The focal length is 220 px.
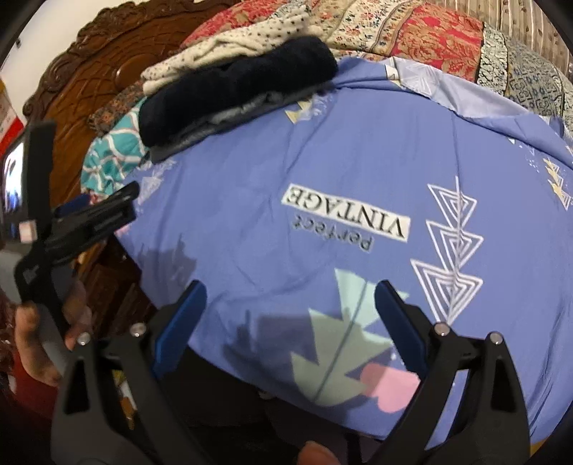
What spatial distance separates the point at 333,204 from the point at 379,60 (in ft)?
1.455

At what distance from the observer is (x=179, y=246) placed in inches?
11.95

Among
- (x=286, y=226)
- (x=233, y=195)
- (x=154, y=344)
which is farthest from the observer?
(x=233, y=195)

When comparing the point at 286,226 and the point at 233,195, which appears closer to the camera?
the point at 286,226

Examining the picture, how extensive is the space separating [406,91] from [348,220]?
0.380 metres

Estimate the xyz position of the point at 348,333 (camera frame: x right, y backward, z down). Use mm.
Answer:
(59, -199, 109)

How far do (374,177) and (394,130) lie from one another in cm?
12.5

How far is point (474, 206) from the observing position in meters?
0.228

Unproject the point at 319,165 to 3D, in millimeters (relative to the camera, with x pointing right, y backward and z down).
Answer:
(44, -318, -90)

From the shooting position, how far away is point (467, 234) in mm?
213

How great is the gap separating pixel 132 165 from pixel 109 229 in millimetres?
479

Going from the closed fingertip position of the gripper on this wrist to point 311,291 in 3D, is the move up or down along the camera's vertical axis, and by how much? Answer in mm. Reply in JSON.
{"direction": "down", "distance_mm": 34}

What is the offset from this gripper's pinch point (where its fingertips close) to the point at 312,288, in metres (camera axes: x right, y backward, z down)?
(0.024, -0.103, 0.031)

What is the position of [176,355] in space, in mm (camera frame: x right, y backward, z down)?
(-47, -71, 53)

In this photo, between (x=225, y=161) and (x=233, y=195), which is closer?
(x=233, y=195)

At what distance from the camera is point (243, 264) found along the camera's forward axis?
259 millimetres

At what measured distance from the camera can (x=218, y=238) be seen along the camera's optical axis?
0.952 ft

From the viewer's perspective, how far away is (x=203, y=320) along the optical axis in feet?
0.775

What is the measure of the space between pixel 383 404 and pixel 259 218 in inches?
10.52

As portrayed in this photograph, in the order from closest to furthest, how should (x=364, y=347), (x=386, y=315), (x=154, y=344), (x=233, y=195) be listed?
(x=154, y=344) → (x=386, y=315) → (x=364, y=347) → (x=233, y=195)

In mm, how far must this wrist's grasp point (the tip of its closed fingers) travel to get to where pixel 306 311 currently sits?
107

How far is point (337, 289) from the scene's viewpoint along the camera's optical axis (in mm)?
226

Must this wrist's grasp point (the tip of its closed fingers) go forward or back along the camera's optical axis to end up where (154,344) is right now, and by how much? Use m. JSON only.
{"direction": "back", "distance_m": 0.068}

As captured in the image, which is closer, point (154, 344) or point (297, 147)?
point (154, 344)

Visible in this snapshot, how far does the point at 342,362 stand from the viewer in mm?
184

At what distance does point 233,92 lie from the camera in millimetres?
392

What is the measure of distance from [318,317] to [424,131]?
0.357 m
